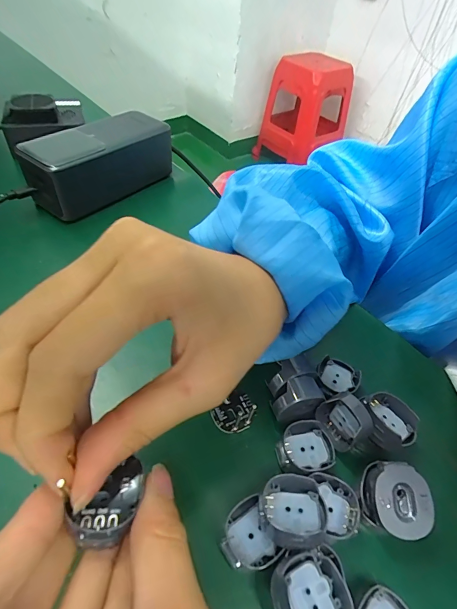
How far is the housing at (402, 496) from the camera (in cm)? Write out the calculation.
Endpoints: (400, 461), (400, 540)
Actual size ≈ 3.6 cm
Apparent size = 540 - 461 = 79 px
Focal length ≈ 340 px
Distance = focal length · actual size / apparent size = 340 · 3.6 / 79 = 15.5 cm
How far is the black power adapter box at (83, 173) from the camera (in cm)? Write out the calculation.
Endpoints: (24, 179), (170, 134)
Actual size ≈ 13.9 cm
Apparent size = √((170 - 24)² + (179 - 134)²) = 153 px
Distance = focal length · actual size / apparent size = 340 · 13.9 / 153 = 30.9 cm
